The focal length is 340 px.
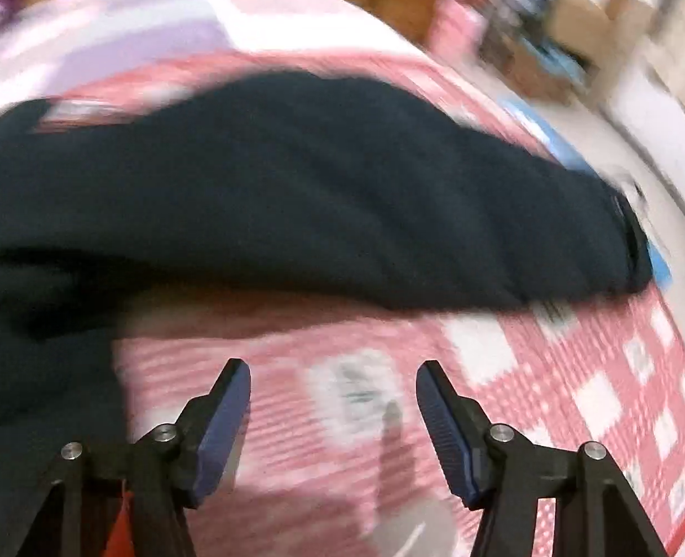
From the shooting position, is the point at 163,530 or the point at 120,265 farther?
the point at 120,265

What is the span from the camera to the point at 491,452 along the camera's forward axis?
66mm

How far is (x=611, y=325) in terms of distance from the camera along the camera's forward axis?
0.207 metres

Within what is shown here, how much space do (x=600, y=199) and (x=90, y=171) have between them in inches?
13.83

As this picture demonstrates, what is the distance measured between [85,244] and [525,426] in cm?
23.4

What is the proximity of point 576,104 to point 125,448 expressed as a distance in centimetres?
319.8

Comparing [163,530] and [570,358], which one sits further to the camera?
[570,358]

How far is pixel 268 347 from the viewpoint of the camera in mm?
159

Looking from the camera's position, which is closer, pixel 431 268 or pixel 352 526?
pixel 352 526

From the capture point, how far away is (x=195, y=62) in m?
0.318

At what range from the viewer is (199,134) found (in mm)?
151

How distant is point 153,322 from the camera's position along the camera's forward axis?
154 mm

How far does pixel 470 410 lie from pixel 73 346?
6.62 inches

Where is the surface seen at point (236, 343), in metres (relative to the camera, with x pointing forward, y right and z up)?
(0.157, -0.051, -0.031)

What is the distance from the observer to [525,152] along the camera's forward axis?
0.238m

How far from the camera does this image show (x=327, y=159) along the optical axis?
0.166m

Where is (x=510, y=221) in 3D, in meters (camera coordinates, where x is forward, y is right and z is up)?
(0.194, 0.106, 0.036)

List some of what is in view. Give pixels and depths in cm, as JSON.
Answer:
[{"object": "blanket", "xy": [567, 391], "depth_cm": 17.0}]
